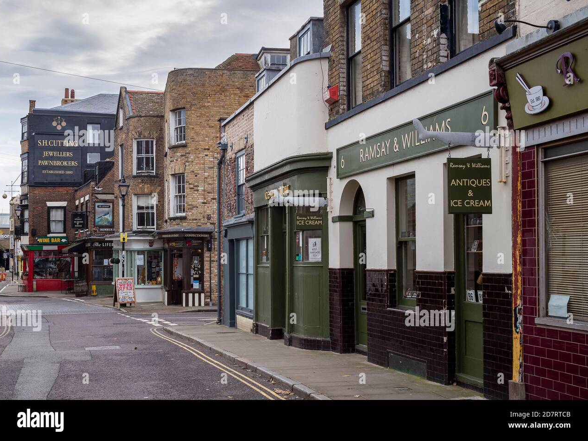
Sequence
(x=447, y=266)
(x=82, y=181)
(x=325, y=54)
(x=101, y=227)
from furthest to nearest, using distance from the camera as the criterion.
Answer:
(x=82, y=181), (x=101, y=227), (x=325, y=54), (x=447, y=266)

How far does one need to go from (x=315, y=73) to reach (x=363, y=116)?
2.61 meters

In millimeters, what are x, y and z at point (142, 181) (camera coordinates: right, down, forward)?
(-8672, -2208, 38185)

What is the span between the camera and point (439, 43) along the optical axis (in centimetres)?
1010

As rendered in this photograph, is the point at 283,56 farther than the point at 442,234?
Yes

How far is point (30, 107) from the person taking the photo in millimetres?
63335

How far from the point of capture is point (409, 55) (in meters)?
11.6

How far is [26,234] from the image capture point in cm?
5830

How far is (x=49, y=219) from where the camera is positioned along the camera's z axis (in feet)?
189

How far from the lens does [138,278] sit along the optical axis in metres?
38.1

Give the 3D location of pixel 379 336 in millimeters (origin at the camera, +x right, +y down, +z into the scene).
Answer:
(1545, 2092, 12063)

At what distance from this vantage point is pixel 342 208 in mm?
13953

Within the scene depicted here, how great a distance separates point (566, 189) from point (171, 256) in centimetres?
3012

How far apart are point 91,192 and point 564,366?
4375 cm

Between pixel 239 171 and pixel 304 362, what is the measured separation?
924 cm

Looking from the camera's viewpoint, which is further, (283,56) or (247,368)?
(283,56)

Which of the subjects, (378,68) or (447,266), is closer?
(447,266)

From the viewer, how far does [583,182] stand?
712cm

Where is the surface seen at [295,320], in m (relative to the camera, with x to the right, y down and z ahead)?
(0.03, 2.33, 15.52)

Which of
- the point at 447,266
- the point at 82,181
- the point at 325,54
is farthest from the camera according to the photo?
the point at 82,181

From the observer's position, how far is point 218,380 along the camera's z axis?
11218mm

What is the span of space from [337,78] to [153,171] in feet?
84.7

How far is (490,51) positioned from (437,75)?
1.46 metres
